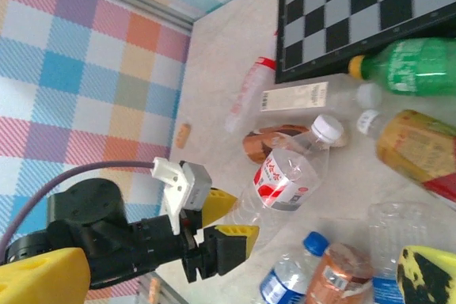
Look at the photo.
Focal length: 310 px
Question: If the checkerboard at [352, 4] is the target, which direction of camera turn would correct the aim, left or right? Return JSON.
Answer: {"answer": "right"}

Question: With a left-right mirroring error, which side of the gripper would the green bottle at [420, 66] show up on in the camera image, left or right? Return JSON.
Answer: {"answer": "left"}

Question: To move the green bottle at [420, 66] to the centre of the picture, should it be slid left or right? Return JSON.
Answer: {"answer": "left"}

